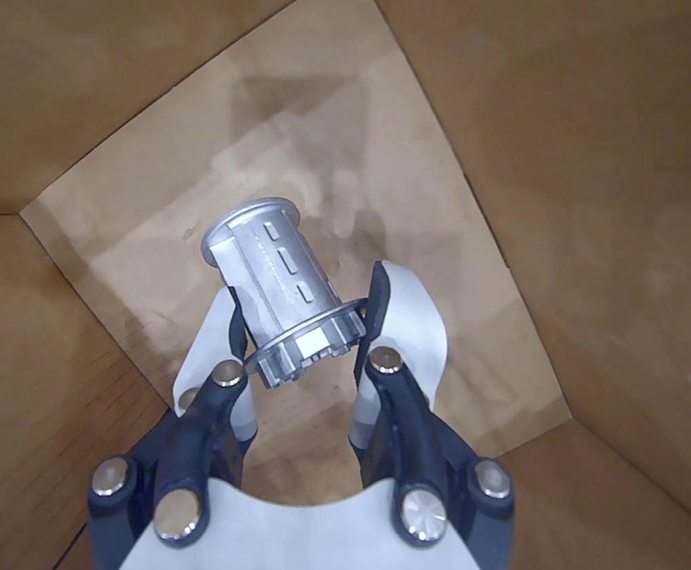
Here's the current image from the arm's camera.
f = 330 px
Prompt: Can you tell how far the metal cylinder @ (276, 269) is from the camera?
Response: 11.1 centimeters

Prompt: What's the camera depth reading for the spot at pixel (270, 360)?
Response: 10.2 centimeters

Prompt: If I'm looking through this camera, how far away is the spot at pixel (476, 337)?
Response: 21.3 centimeters

Prompt: Tell me the distance between the camera and the spot at pixel (38, 176).
Response: 15.0 centimeters

Prompt: Give me the range from the camera to the spot at pixel (547, 433).
Response: 23.4 centimeters

Prompt: Where along the depth axis is the spot at pixel (65, 381), counting from the camera?
Response: 14.6 centimeters

Prompt: Estimate the real-world distance between the metal cylinder @ (276, 269) and the spot at pixel (476, 337).
Response: 15.0 centimeters

Prompt: How far off is the spot at pixel (119, 302) from whoever took this picture?
Response: 18.6 centimeters

